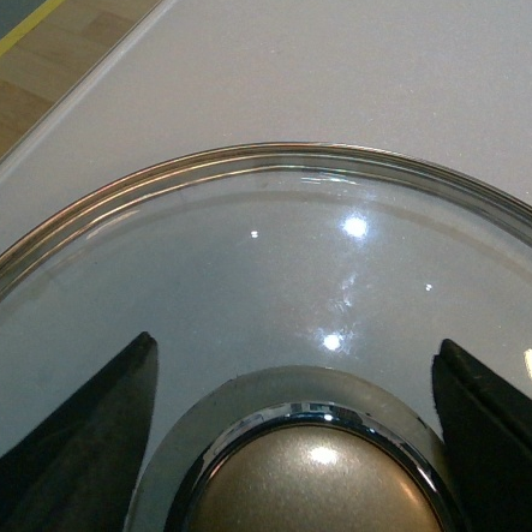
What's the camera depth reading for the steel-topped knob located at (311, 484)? The distance between the camera and the steel-topped knob located at (311, 484) comes out to 6.9 cm.
